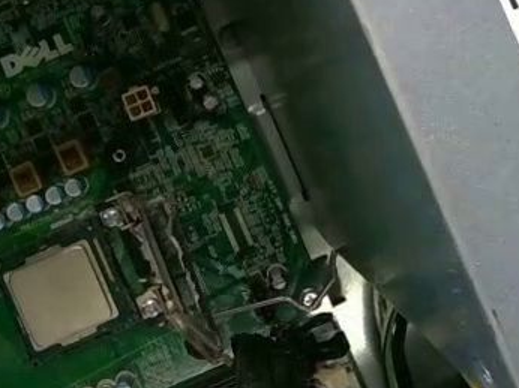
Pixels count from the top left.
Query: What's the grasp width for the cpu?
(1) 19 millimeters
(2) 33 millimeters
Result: 2
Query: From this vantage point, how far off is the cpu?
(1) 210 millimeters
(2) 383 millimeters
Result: 1
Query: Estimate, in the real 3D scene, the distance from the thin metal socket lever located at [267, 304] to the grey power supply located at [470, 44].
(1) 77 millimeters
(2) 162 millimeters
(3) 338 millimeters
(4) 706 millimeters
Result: 2
